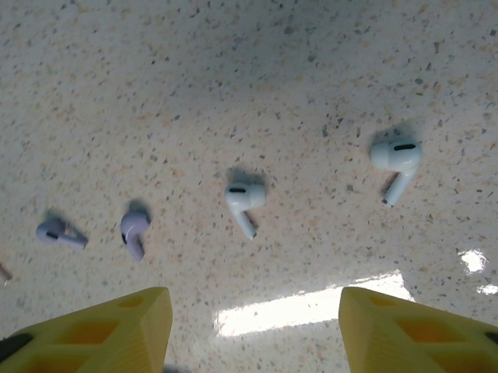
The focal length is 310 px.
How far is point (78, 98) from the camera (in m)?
0.18
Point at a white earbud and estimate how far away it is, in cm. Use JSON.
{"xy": [244, 197], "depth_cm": 15.8}
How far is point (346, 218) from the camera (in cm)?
16.2
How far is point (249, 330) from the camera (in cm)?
19.1
